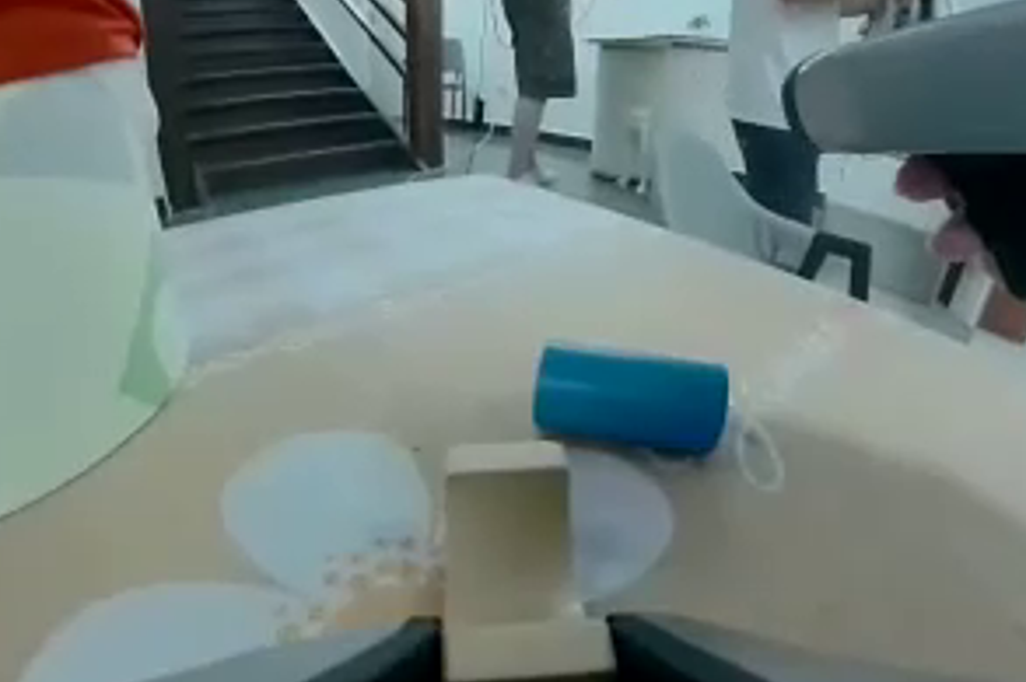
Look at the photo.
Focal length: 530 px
**What length does the blue cylinder have?
A: 2 centimetres
B: 3 centimetres
C: 6 centimetres
D: 12 centimetres**
C: 6 centimetres

**Planning a pinch grasp on the blue cylinder: how wide is it?
A: 14 centimetres
B: 7 centimetres
C: 3 centimetres
D: 2 centimetres**
C: 3 centimetres

